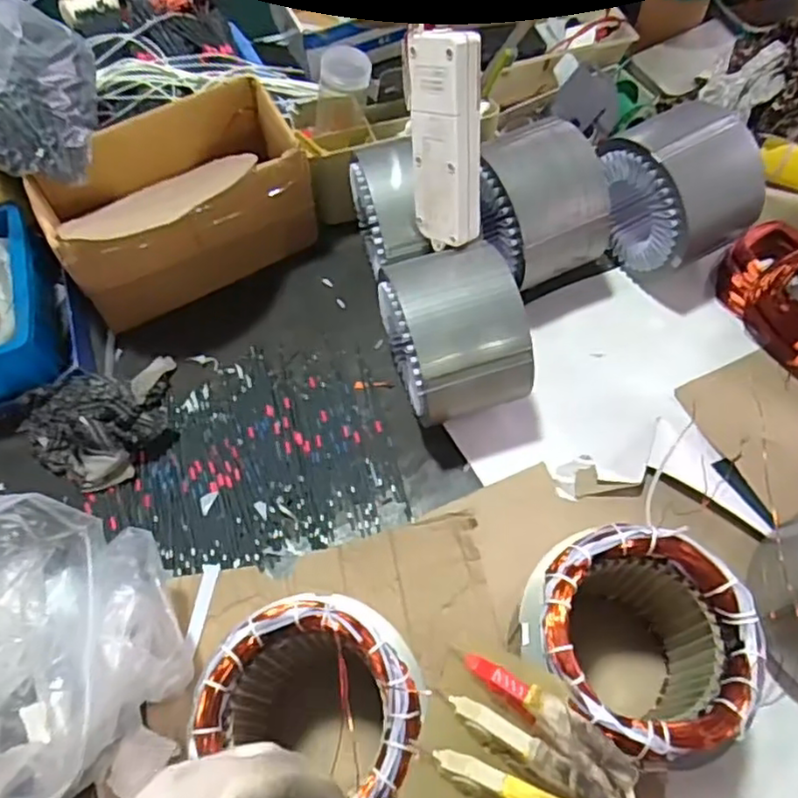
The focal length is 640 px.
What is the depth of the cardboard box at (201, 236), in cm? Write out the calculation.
Endpoints: (55, 257), (300, 147)
True size ~ 30.8 cm
Size in the image = sqrt((300 - 55)**2 + (257 - 147)**2) = 269 px
Depth = focal length * true size / size in the image = 640 * 30.8 / 269 = 73.3 cm
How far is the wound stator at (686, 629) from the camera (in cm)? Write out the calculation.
Endpoints: (520, 643), (765, 643)
True size ~ 17.8 cm
Size in the image = 765 - 520 = 245 px
Depth = focal length * true size / size in the image = 640 * 17.8 / 245 = 46.5 cm
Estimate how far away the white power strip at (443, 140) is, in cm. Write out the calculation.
Endpoints: (442, 29), (442, 249)
True size ~ 19.1 cm
Size in the image = 249 - 29 = 220 px
Depth = focal length * true size / size in the image = 640 * 19.1 / 220 = 55.6 cm
